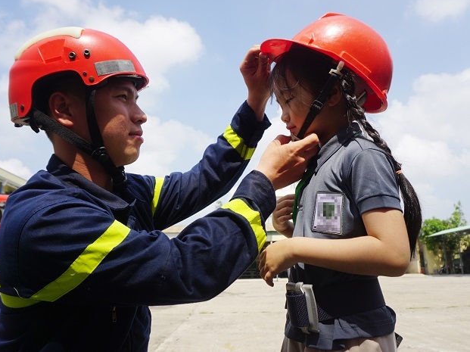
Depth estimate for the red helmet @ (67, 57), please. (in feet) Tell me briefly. Estimated at 4.2 feet.
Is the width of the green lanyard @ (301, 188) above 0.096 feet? No.
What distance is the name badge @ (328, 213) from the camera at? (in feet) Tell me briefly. About 3.6 feet from the camera.
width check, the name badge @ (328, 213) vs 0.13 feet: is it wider Yes.
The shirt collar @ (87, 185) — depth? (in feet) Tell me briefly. I'd say 3.9 feet.
